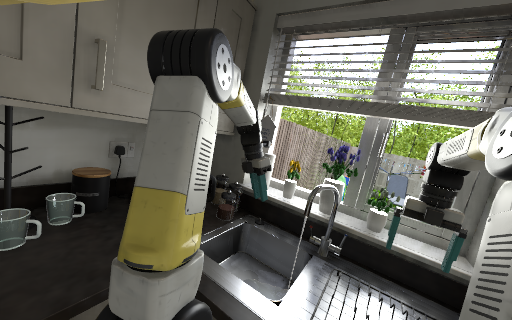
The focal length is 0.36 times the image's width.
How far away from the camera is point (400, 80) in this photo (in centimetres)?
86.0

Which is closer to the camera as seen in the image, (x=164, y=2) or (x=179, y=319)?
(x=179, y=319)

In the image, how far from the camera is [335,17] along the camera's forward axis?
96.9 centimetres

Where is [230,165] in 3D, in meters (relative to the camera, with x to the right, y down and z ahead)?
(-0.167, 0.036, 1.311)

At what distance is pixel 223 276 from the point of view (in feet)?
2.154

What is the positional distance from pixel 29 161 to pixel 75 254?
467 millimetres

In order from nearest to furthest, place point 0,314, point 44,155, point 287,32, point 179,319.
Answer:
1. point 179,319
2. point 0,314
3. point 44,155
4. point 287,32

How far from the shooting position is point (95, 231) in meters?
0.754

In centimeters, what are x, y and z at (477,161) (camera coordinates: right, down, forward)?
(38.4, 0.3, 34.7)

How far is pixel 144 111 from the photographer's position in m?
0.794

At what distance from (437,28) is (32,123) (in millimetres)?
1708

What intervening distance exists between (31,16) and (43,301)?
2.305ft

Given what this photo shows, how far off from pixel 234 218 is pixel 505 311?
3.313 feet

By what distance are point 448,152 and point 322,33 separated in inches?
39.20

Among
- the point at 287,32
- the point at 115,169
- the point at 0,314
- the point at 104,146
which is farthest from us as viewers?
the point at 287,32

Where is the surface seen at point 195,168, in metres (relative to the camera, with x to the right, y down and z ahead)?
(-0.079, 0.011, 0.263)

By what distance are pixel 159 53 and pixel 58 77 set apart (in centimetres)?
54.2

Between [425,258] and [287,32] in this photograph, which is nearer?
[425,258]

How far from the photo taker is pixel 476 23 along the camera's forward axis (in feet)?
2.644

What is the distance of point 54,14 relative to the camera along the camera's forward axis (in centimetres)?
53.9

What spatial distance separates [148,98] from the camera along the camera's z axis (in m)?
0.795

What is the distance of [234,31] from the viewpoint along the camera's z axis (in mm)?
1089

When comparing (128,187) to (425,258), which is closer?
(425,258)
